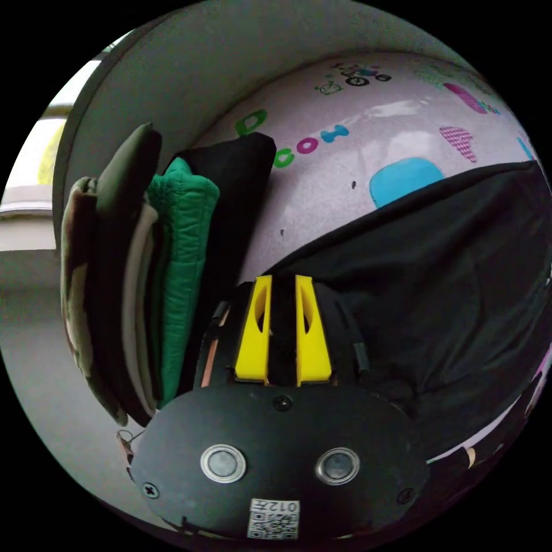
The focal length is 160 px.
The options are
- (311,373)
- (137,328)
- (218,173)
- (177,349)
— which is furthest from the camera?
(177,349)

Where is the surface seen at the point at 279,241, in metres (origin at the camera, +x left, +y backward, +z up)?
(-0.003, -0.207, 0.051)

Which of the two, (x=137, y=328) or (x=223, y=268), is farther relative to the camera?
(x=223, y=268)

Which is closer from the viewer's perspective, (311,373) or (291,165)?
(311,373)

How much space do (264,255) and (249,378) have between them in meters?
0.17

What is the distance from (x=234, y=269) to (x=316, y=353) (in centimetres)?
18.3

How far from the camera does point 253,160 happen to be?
159 mm

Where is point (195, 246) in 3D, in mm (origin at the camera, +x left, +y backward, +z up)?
(86, -156, 36)

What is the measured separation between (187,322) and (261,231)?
0.16 meters

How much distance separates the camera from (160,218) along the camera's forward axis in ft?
0.42

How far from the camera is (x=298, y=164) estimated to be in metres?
0.19

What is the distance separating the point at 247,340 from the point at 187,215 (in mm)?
130

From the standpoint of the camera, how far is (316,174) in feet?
0.59

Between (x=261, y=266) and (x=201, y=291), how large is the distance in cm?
8.8

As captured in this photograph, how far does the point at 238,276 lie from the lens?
0.24 metres

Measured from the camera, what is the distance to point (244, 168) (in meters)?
0.16

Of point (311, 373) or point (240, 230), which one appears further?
point (240, 230)

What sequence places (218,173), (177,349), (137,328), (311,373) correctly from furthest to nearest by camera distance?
(177,349) → (218,173) → (137,328) → (311,373)

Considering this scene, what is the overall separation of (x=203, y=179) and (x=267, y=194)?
109mm

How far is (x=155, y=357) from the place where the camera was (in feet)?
0.57

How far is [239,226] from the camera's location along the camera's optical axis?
7.72 inches

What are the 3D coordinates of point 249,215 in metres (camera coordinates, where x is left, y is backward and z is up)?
(0.036, -0.202, 0.085)

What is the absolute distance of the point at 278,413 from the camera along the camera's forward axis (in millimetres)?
43
